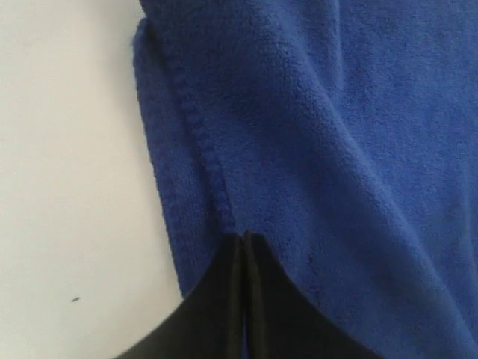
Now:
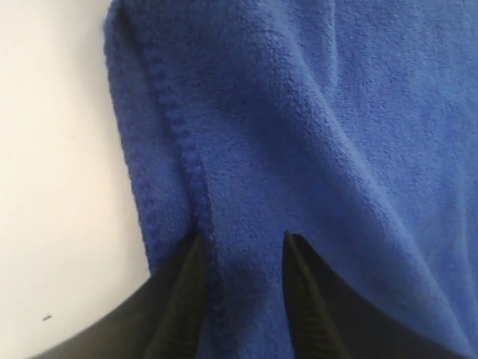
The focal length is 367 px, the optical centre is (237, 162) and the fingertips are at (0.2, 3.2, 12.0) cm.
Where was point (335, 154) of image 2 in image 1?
[341, 153]
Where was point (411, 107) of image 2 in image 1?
[414, 110]
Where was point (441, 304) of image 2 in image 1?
[443, 297]
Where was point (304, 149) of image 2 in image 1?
[313, 149]
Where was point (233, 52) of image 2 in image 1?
[247, 62]
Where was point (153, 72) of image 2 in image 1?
[176, 81]
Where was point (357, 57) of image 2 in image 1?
[362, 63]
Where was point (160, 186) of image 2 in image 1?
[181, 183]
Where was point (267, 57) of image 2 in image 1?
[278, 66]
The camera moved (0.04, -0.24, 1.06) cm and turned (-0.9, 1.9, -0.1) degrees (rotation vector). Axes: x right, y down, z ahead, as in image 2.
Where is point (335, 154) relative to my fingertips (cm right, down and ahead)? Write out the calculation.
Match in image 1: (341, 153)
Lens distortion: small
With the camera's turn undone = (341, 153) rotated by (0.9, -1.9, 0.1) degrees = (328, 148)
Parallax in x = 328 - 335 = -7 px, too small to triangulate
Depth: about 11.5 cm
Right of the camera = (x - centre x) * depth / focal length = (335 - 237) * 11.5 / 367 = 3.1 cm
Down from the camera = (y - centre y) * depth / focal length = (154 - 162) * 11.5 / 367 = -0.3 cm
From the fingertips = (right, down, depth) - fingertips = (3.1, -0.3, 11.5) - (0.2, 3.2, 12.0) = (2.9, -3.5, -0.5) cm
Between the fingers? no
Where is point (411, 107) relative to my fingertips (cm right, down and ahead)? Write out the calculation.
Match in image 1: (414, 110)
Lens distortion: small
With the camera's turn undone = (414, 110) rotated by (0.9, -1.9, 0.1) degrees = (400, 105)
Parallax in x = 400 - 411 = -11 px
Pixels from centre = 400 - 237 = 163 px
Depth = (focal length * move right - pixels from centre * move ahead) / parallax = (367 * 0.04 - 163 * 1.06) / (-11) = (14.68 - 172.78) / (-11) = -158.1 / (-11) = 14.4 cm
Right of the camera = (x - centre x) * depth / focal length = (411 - 237) * 14.4 / 367 = 6.8 cm
Down from the camera = (y - centre y) * depth / focal length = (107 - 162) * 14.4 / 367 = -2.2 cm
From the fingertips = (right, down, depth) - fingertips = (6.8, -2.2, 14.4) - (0.2, 3.2, 12.0) = (6.6, -5.4, 2.4) cm
Between the fingers? no
